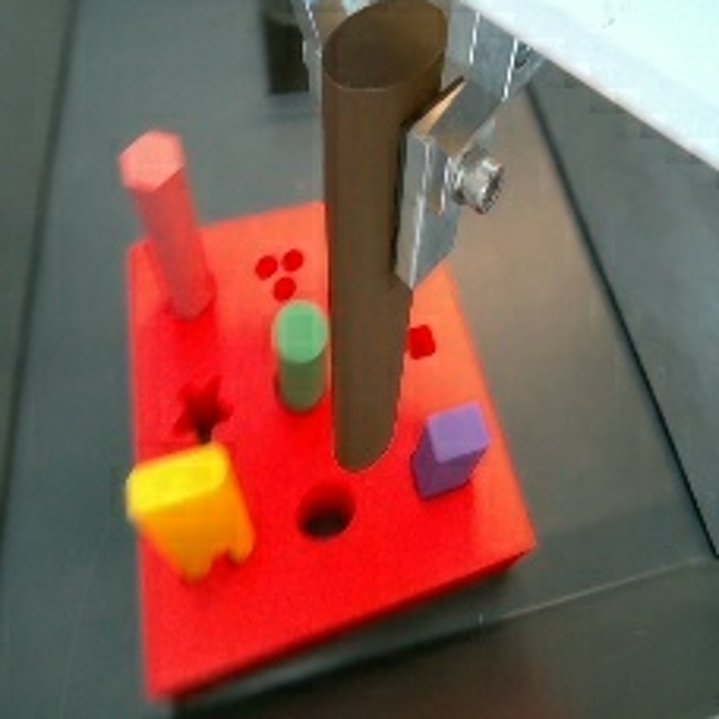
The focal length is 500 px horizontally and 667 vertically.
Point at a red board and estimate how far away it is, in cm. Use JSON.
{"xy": [216, 373], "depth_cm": 33.1}
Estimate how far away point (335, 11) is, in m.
0.124
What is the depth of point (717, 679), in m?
0.200
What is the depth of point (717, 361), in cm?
37.4
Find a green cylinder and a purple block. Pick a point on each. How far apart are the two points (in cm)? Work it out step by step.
Green cylinder: at (301, 329), depth ≈ 29.1 cm
Purple block: at (452, 443), depth ≈ 26.9 cm
Offset in the image plane ≈ 9.6 cm
Depth offset = 29.1 − 26.9 = 2.2 cm
Distance = √(offset in the image plane² + depth offset²) = √(9.6² + 2.2²) = 9.8 cm
